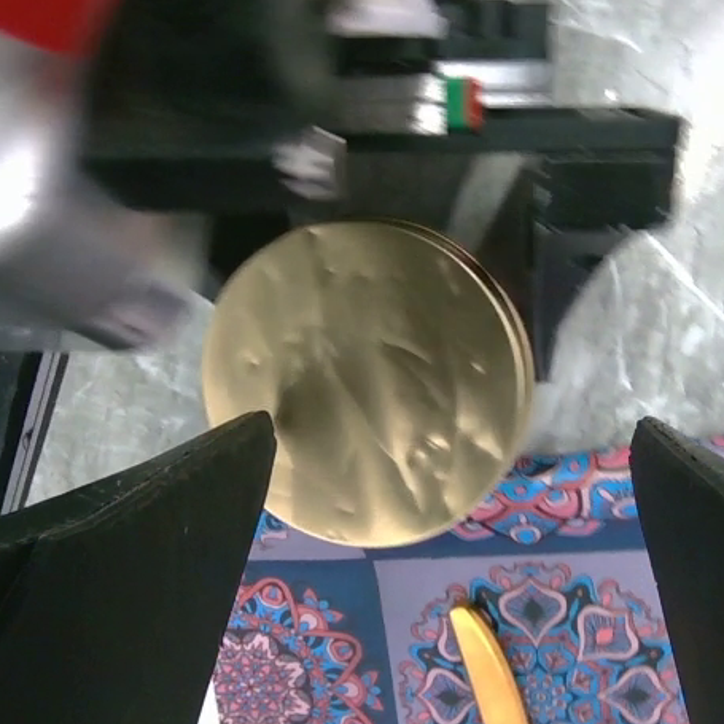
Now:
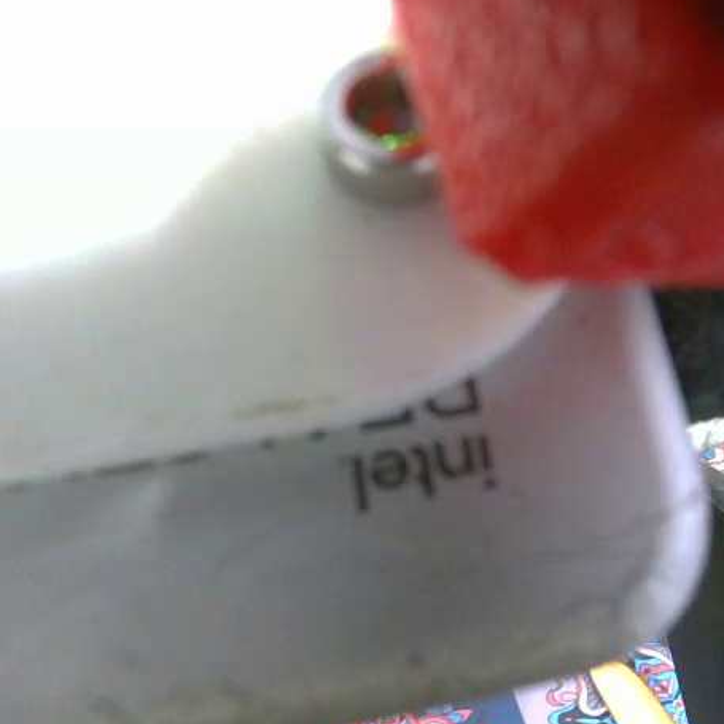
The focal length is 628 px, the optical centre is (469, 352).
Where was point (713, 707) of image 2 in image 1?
on the gripper
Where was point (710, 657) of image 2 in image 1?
on the gripper
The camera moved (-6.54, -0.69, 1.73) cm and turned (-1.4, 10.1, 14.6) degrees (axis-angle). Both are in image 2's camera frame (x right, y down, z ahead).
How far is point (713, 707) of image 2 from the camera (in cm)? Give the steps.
In image 1: it moves with the camera, so can't triangulate
Estimated depth: about 9.5 cm
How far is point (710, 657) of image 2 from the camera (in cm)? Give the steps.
In image 1: it moves with the camera, so can't triangulate
Estimated depth: about 9.7 cm
